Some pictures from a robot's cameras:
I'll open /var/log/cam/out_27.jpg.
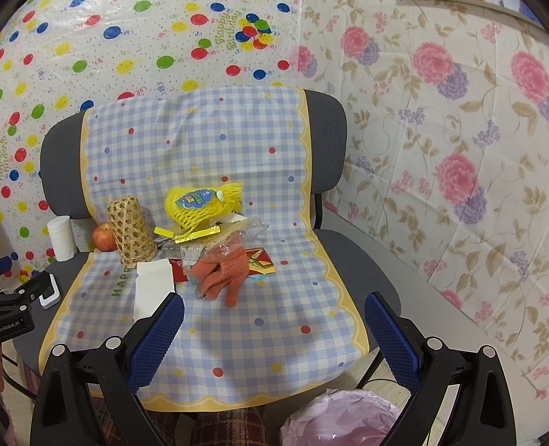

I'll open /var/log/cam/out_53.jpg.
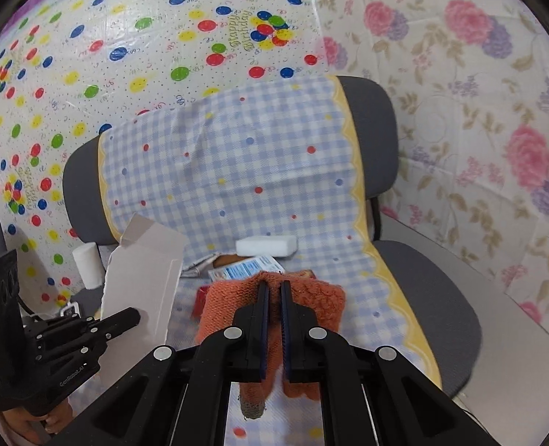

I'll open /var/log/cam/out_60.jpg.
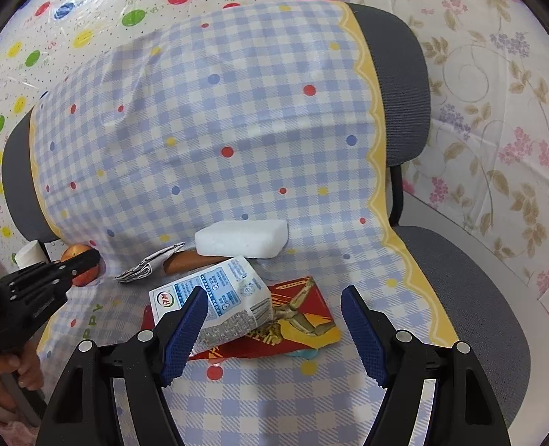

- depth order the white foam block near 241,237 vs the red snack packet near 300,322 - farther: The white foam block
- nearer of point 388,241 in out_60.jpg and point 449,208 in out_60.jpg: Point 388,241 in out_60.jpg
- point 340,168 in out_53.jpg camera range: 42 centimeters
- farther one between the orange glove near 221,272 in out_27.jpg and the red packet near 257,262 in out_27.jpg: The red packet
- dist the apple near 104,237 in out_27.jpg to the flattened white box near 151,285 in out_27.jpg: 21 centimeters
